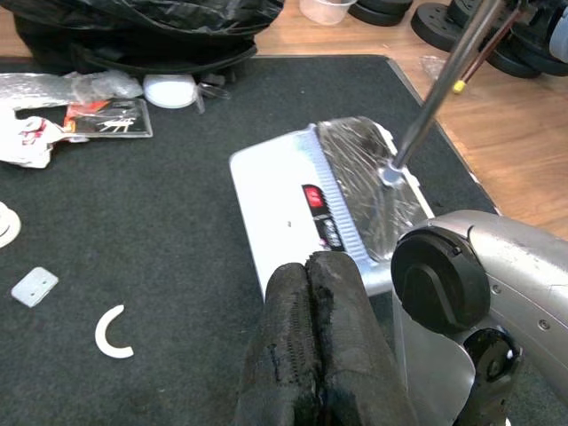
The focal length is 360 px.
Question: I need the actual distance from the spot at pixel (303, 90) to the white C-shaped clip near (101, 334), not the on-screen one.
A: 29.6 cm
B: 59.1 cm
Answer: B

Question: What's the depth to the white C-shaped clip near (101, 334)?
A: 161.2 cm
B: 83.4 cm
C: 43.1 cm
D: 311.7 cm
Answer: C

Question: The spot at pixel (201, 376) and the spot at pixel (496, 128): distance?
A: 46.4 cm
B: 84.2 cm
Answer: B

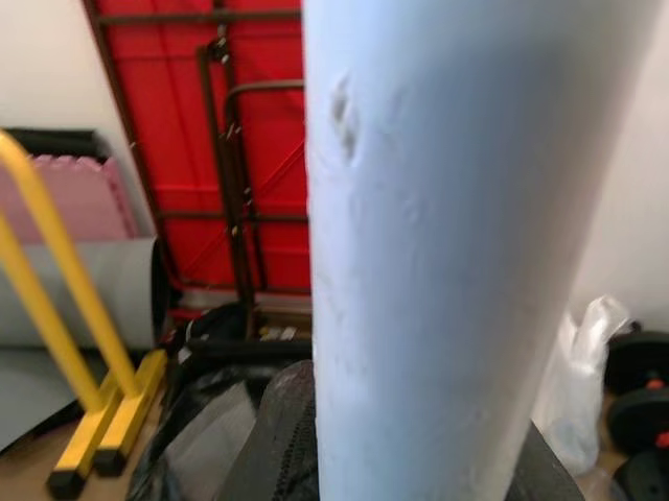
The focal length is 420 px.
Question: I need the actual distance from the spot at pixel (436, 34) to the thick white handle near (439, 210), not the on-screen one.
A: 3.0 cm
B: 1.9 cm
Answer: B

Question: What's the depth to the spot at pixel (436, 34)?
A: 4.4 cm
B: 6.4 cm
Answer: A

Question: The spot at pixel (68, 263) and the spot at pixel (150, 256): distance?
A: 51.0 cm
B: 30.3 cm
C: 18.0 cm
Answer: C

